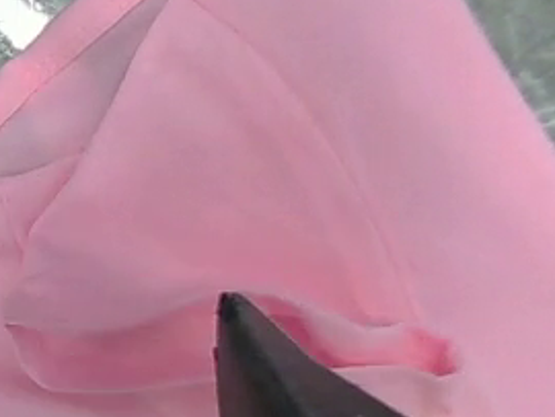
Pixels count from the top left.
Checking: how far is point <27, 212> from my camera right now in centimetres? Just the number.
25.4
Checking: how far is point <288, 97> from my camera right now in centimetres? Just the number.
28.1
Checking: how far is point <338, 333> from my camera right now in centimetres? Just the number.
27.1
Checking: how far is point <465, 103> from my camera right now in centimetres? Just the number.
30.3
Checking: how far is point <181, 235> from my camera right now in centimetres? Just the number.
27.3
